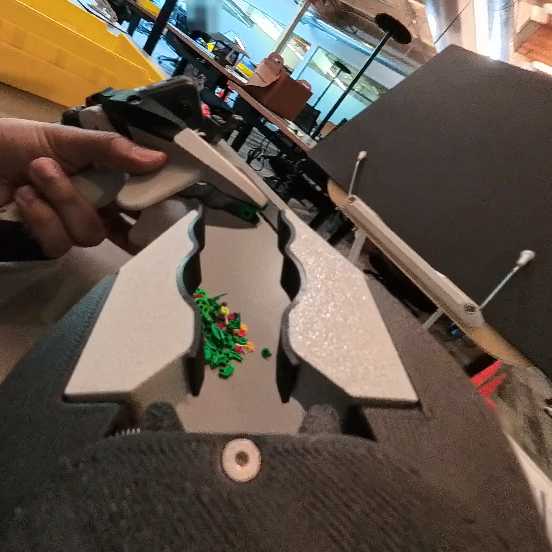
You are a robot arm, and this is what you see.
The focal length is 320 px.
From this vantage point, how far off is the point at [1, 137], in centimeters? Around 16.1 centimeters.
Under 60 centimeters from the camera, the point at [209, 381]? yep
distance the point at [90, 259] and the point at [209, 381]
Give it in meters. Around 0.142 meters.
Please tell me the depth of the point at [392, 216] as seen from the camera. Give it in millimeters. Around 435 millimeters.
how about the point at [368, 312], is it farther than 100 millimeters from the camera nope
